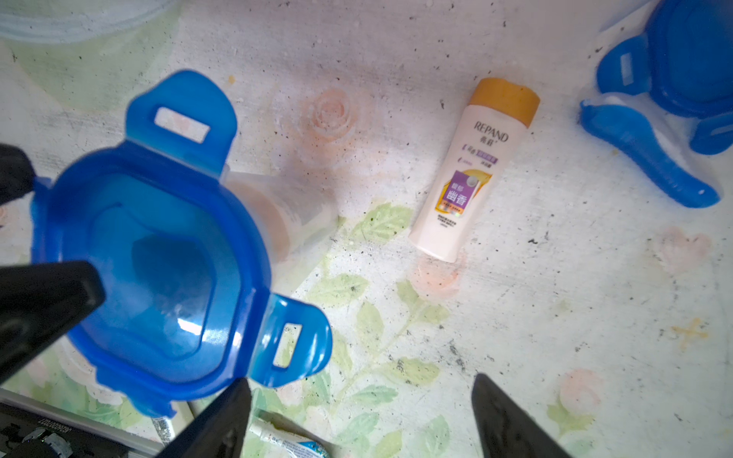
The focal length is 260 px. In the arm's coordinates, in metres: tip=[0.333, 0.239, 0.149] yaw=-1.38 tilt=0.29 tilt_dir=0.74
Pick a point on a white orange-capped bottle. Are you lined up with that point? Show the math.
White orange-capped bottle: pixel (500, 112)
Where the gripper would land: (385, 264)
Gap right in the picture ≈ 0.075 m
Gap up in the picture ≈ 0.110 m
Picture right, in the arm's axes = (cos(yaw), sin(yaw)) = (cos(-1.38), sin(-1.38)) = (0.190, -0.982)
Picture up, in the arm's axes = (-sin(yaw), cos(yaw)) = (0.982, 0.190)
Move = gap right · picture right + gap up · picture up = 0.075 · (0.190, -0.982) + 0.110 · (0.982, 0.190) = (0.122, -0.053) m
Goal = tip + move = (0.333, 0.239) + (0.122, -0.053) = (0.455, 0.186) m
Length of the move = √(0.122² + (-0.053)²) = 0.133 m
Lined up (within 0.02 m)? 0.133 ≥ 0.02, so no
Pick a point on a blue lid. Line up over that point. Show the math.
Blue lid: pixel (138, 212)
Where the gripper would land: (385, 264)
Gap right in the picture ≈ -0.071 m
Gap up in the picture ≈ 0.060 m
Picture right, in the arm's axes = (cos(yaw), sin(yaw)) = (cos(-1.38), sin(-1.38)) = (0.190, -0.982)
Picture up, in the arm's axes = (-sin(yaw), cos(yaw)) = (0.982, 0.190)
Move = gap right · picture right + gap up · picture up = -0.071 · (0.190, -0.982) + 0.060 · (0.982, 0.190) = (0.045, 0.081) m
Goal = tip + move = (0.333, 0.239) + (0.045, 0.081) = (0.378, 0.320) m
Length of the move = √(0.045² + 0.081²) = 0.093 m
Lined up already (within 0.02 m)? 0.093 ≥ 0.02, so no
